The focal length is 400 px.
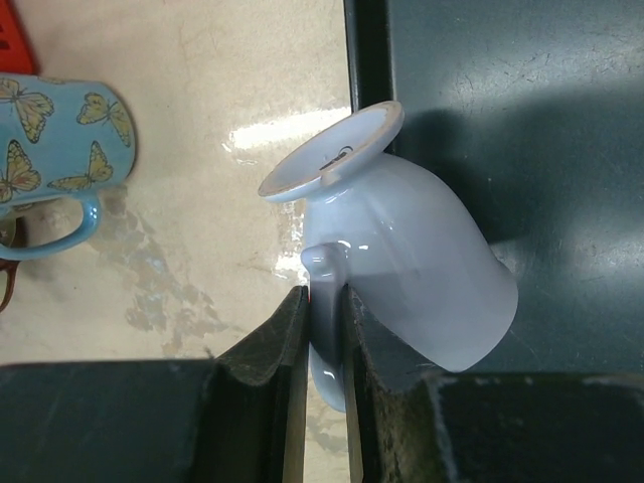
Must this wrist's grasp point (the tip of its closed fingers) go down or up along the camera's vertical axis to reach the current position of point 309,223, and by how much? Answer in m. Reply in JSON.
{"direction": "up", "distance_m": 0.027}

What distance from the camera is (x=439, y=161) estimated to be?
21.9 centimetres

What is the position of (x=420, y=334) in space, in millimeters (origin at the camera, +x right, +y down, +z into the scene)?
(35, 33, 151)

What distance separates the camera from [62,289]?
1.425 feet

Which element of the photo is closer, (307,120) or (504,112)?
(504,112)

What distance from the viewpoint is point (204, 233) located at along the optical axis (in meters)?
0.315

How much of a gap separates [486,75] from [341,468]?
306 millimetres

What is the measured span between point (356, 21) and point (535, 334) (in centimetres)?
19.4

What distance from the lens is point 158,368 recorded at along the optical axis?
0.034 metres

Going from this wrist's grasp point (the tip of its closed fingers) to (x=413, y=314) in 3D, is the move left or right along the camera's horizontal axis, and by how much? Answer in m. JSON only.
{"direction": "right", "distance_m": 0.033}

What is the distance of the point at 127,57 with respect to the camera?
0.972 ft

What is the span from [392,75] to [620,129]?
0.112 meters

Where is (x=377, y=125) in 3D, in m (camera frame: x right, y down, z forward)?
(0.020, -0.050, 0.162)

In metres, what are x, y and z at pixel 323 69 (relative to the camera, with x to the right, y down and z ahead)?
(-0.004, -0.105, 0.233)

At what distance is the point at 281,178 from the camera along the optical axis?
168mm

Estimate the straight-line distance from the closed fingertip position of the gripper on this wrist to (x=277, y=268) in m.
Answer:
0.148

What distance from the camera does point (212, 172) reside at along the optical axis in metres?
0.293

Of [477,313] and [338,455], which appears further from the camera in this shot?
[338,455]

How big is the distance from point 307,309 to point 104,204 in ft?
1.022

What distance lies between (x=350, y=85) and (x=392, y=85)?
0.089 ft

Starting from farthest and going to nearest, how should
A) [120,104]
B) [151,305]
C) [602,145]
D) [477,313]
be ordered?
[151,305] → [120,104] → [602,145] → [477,313]

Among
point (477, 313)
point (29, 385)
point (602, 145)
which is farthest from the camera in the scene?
point (602, 145)

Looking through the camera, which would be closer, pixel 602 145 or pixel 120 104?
pixel 602 145

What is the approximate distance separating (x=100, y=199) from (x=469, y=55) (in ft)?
1.079

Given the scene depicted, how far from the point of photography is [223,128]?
27.7 cm

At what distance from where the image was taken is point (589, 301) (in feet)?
0.676

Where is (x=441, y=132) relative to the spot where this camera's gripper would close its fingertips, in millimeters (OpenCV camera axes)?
(62, -80, 64)
